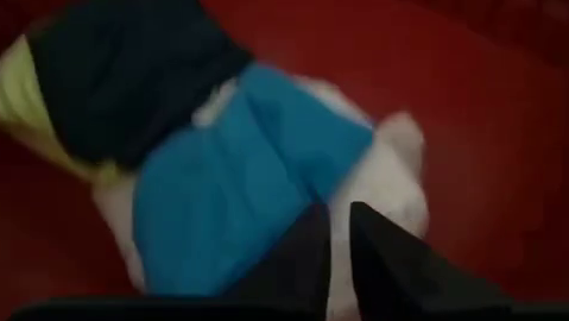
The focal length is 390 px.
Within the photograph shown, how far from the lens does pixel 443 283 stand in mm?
62

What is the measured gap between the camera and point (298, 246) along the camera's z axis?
0.08m

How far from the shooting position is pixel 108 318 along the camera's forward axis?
35mm

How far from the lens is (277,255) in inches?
2.87
